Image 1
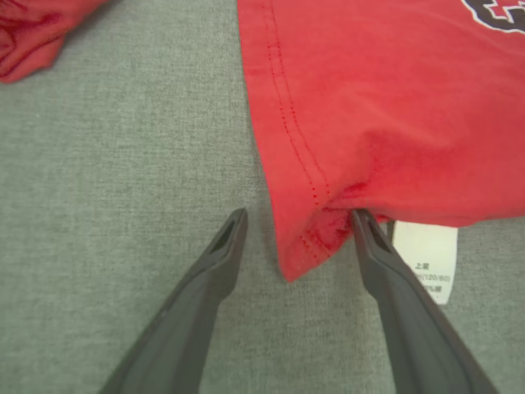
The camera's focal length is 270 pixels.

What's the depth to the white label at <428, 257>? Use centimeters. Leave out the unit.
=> 9.6
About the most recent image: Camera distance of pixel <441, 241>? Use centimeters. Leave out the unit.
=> 9.8
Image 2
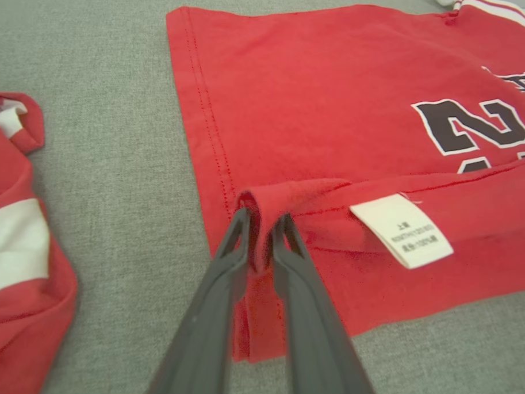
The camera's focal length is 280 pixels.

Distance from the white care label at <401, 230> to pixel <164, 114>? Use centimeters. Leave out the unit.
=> 13.3
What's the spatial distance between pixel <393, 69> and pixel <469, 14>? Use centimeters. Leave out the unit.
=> 12.8
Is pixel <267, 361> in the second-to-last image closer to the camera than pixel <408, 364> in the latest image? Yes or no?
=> yes
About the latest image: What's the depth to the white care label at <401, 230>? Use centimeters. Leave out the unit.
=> 10.5
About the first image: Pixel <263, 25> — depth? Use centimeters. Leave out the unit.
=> 12.5
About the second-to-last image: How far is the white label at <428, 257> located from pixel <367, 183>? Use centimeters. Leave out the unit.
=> 3.7
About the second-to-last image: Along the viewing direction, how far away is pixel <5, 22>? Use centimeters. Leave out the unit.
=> 10.2
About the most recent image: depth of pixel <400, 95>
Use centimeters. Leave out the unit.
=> 18.1
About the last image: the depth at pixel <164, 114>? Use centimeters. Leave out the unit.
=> 15.7
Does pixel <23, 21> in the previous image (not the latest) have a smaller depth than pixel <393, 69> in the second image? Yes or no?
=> yes
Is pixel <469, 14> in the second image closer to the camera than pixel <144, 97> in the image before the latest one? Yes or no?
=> no
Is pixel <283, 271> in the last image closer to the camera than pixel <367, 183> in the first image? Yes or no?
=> yes
